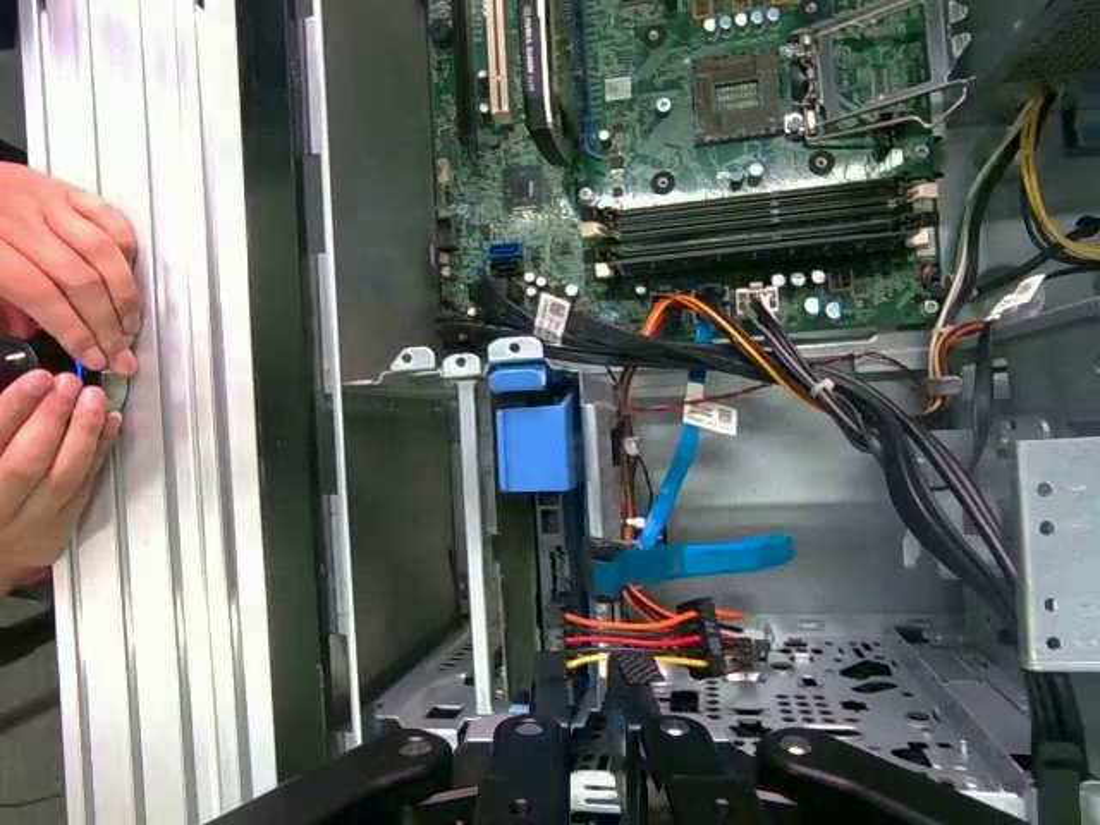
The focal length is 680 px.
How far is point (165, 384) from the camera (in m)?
0.430
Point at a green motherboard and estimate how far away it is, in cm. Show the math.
Location: (681, 188)
Edge pixels: (437, 166), (937, 166)
Size in pixels = 937 - 437 = 500 px
Actual size ≈ 24.6 cm
Distance = focal length × actual size / size in pixels = 680 × 24.6 / 500 = 33.5 cm
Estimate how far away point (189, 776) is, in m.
0.425
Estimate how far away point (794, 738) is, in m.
0.110
